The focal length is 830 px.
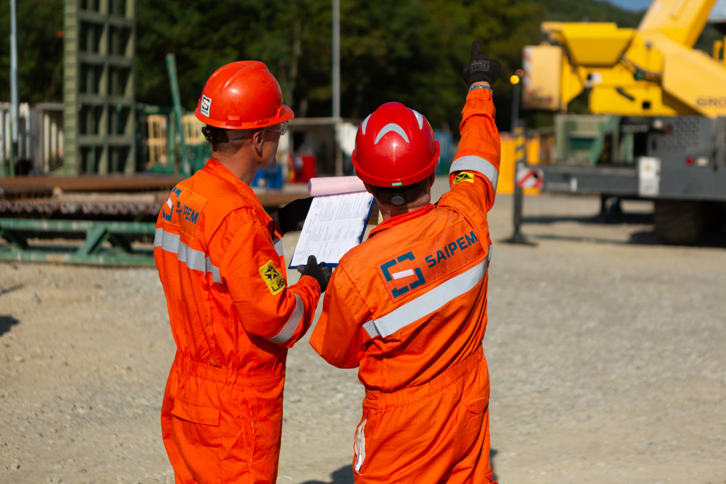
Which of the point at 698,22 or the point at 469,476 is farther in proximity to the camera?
the point at 698,22

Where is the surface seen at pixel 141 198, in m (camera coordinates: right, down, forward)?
(-2.83, -0.56, 10.55)

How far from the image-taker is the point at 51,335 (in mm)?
6902

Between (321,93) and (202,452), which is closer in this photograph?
(202,452)

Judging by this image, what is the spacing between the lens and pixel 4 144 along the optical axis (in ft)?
56.9

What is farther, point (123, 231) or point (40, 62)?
point (40, 62)

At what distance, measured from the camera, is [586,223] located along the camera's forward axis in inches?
708

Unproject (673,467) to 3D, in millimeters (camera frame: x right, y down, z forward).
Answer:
(1699, 1232, 4516)

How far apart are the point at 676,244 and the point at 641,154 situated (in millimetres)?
1845

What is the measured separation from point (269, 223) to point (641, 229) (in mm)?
15070

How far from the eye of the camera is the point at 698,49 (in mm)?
14523

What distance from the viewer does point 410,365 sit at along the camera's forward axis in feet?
8.04

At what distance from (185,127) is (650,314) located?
43.6 feet

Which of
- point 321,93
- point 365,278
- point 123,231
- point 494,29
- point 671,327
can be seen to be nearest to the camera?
point 365,278

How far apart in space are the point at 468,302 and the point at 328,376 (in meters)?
3.82

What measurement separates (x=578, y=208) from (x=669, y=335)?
15092 millimetres

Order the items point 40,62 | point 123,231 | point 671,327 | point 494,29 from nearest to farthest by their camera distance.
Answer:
point 671,327 < point 123,231 < point 40,62 < point 494,29

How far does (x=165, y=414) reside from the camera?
284cm

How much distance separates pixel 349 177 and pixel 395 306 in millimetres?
753

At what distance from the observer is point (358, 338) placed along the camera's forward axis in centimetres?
247

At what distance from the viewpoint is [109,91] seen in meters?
13.8

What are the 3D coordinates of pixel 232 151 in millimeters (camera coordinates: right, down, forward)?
(-433, -302, 2746)

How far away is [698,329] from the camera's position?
7668mm
